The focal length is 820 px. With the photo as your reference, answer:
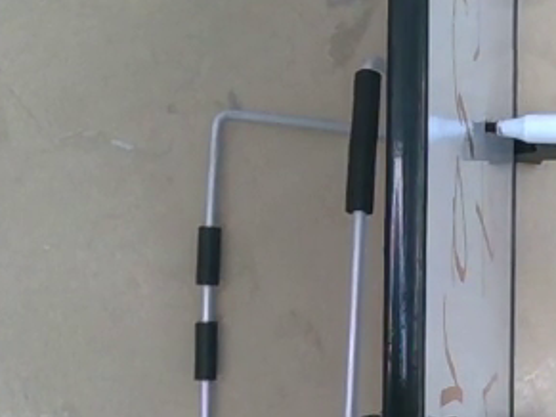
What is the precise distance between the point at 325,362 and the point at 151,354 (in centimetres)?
7.9

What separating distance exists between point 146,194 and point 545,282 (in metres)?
0.205

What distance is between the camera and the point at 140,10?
0.398m

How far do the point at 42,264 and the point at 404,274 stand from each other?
278 millimetres

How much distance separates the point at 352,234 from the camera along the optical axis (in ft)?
1.313

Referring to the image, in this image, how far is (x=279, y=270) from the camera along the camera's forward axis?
1.291ft

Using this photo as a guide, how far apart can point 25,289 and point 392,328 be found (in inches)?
10.93

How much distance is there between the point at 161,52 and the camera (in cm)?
39.7

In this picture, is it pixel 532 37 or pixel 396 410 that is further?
pixel 532 37

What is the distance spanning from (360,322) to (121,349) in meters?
0.109

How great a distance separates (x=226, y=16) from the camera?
1.328 feet

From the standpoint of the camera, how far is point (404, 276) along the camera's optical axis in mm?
124

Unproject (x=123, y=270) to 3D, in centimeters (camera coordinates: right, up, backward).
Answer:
(-6.5, -2.8, -38.1)

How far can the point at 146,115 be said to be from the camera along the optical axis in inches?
15.44

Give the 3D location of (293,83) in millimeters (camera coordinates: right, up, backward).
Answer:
(9, 59, -407)

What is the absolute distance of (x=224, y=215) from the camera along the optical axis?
15.47 inches

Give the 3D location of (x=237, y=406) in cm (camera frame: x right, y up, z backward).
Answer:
(-1.8, -9.1, -38.2)

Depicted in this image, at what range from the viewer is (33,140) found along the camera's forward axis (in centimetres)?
38.2

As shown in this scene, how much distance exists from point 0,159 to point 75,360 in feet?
0.293
